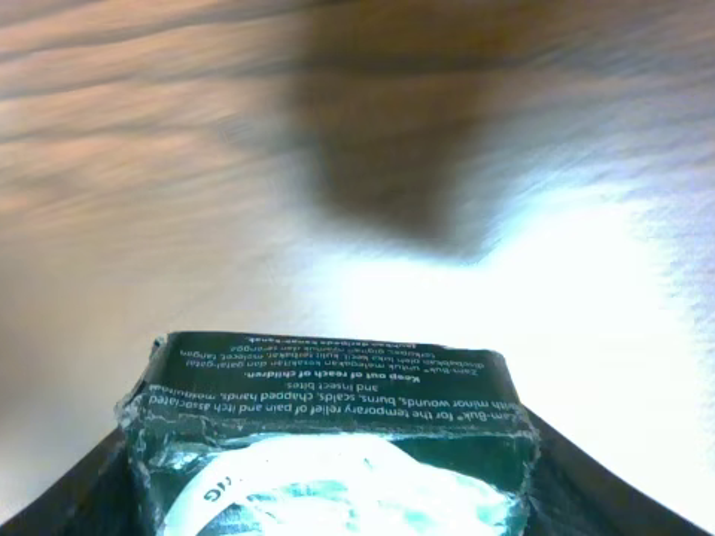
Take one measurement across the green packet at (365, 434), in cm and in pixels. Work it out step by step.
Real size ~ 5.8 cm
Endpoints: (125, 434), (536, 434)
Size in the image = 536 - 125 = 411 px
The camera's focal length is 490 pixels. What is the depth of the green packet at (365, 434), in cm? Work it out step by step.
Distance from the camera = focal length * real size / size in the image = 490 * 5.8 / 411 = 6.9 cm
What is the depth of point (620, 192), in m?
0.115
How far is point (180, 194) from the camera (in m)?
0.162
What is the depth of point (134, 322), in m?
0.210
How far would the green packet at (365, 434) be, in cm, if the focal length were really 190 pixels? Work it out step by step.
Distance from the camera = focal length * real size / size in the image = 190 * 5.8 / 411 = 2.7 cm
